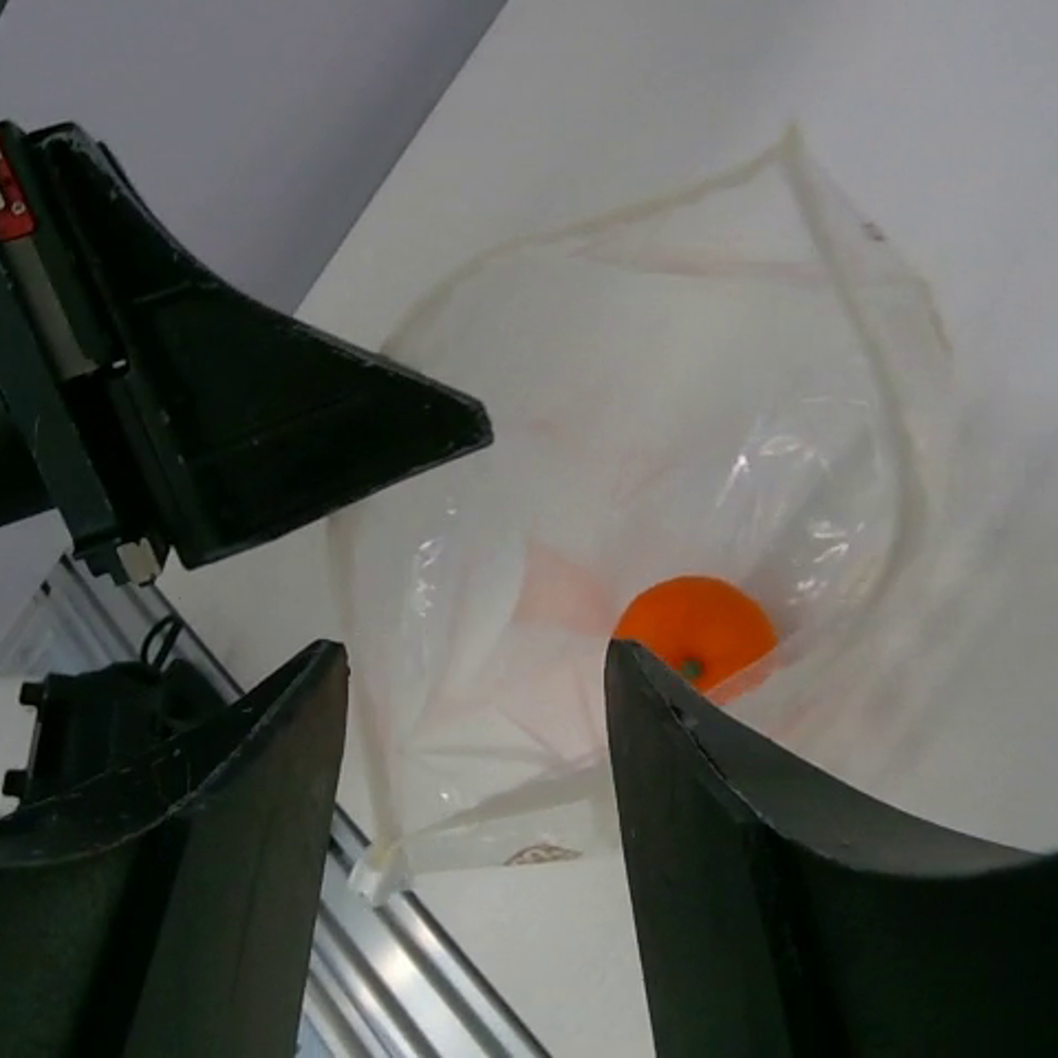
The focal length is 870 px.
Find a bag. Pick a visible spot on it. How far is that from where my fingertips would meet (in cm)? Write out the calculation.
Where the fingertips would meet: pixel (474, 653), depth ≈ 14.9 cm
Bag: pixel (704, 364), depth ≈ 49.7 cm
Ahead = object depth − fingertip depth = 49.7 − 14.9 = 34.8 cm
Right of the fingertips ≈ 12.4 cm
Down from the fingertips ≈ -11.9 cm
Straight-line distance = √(ahead² + right² + down²) = √(34.8² + 12.4² + (-11.9)²) = 38.8 cm
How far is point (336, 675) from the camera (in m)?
0.134
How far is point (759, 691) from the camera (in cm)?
41.9
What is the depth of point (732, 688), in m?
0.384
